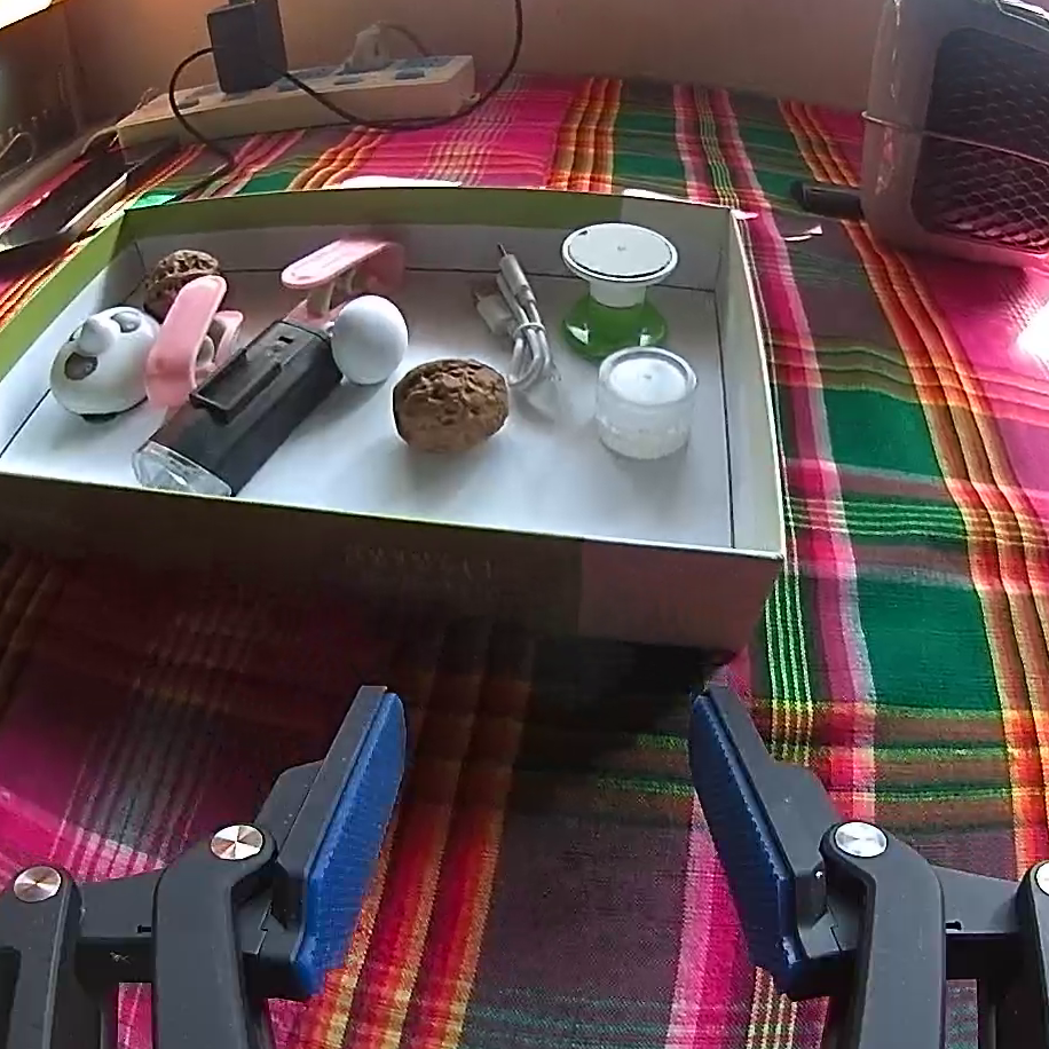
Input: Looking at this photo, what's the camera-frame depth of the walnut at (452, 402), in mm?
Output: about 171 mm
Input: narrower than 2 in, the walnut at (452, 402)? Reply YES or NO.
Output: YES
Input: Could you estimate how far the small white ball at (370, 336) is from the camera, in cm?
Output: about 19 cm
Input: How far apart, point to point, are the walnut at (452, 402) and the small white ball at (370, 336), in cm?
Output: about 4 cm
